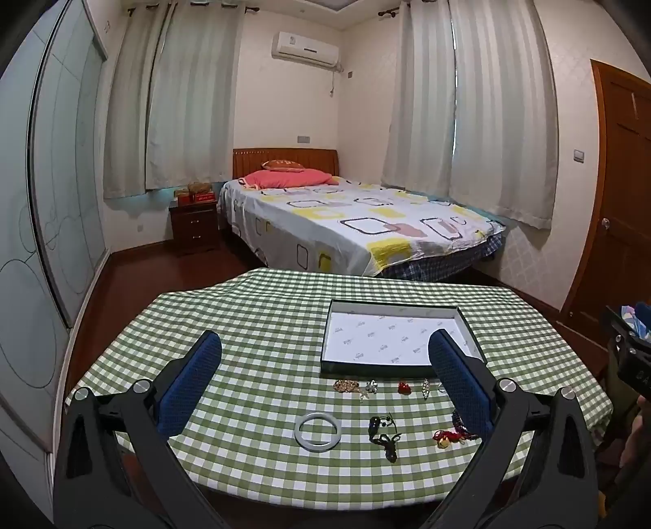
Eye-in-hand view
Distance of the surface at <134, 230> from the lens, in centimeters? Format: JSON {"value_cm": 201.6}
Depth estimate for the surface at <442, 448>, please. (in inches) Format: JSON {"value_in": 10.7}
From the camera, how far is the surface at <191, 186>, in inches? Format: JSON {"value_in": 81.5}
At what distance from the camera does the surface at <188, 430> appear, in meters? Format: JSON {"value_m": 0.282}
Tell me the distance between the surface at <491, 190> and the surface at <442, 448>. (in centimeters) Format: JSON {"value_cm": 186.9}
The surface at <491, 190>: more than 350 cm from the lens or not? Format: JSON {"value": false}
